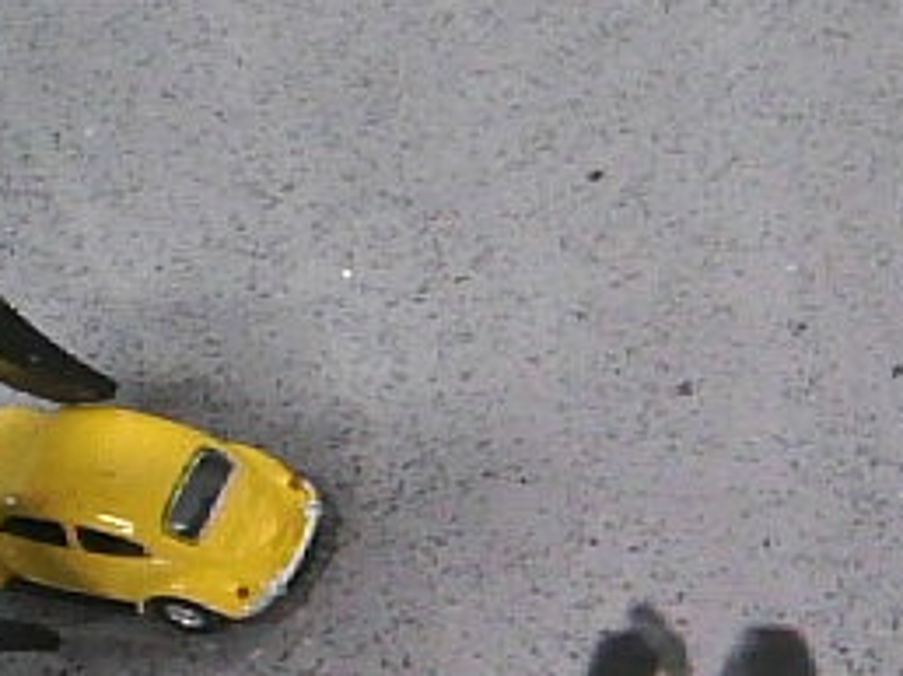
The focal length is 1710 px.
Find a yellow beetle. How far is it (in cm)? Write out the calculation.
Pixel: (89, 499)
Edge pixels: (97, 597), (131, 411)
Size in the image = √((131 − 97)² + (597 − 411)²) = 189 px
Real size ≈ 4.7 cm
Depth = focal length × real size / size in the image = 1710 × 4.7 / 189 = 42.5 cm
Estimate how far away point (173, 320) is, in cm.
52.0
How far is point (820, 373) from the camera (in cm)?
47.8
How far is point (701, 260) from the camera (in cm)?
51.1
